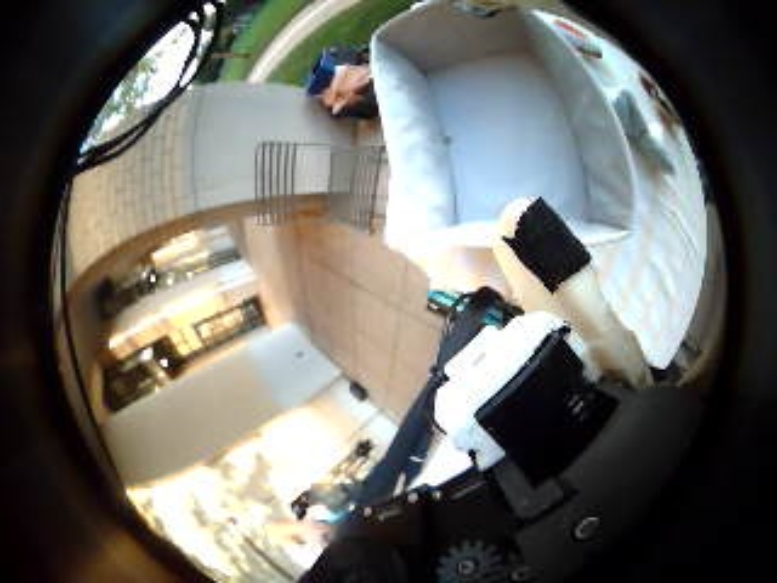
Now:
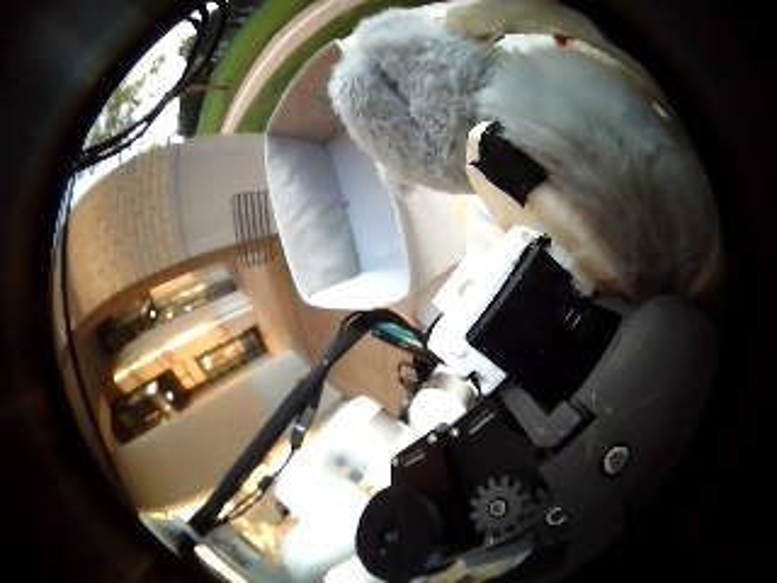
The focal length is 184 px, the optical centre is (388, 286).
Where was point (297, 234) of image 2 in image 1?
[407, 150]
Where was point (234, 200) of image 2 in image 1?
[258, 150]
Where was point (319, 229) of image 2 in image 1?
[427, 154]
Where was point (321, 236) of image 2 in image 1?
[430, 163]
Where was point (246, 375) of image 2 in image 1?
[244, 345]
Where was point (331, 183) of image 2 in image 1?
[433, 114]
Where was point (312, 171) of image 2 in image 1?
[418, 92]
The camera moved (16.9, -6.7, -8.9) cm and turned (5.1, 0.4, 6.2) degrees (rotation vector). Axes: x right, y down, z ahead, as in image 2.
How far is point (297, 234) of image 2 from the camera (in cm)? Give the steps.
In image 1: (407, 150)
Lens distortion: too large to triangulate
Depth ≈ 30.6 cm
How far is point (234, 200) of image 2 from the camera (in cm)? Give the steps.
In image 1: (258, 150)
Lens distortion: too large to triangulate
Depth ≈ 90.3 cm
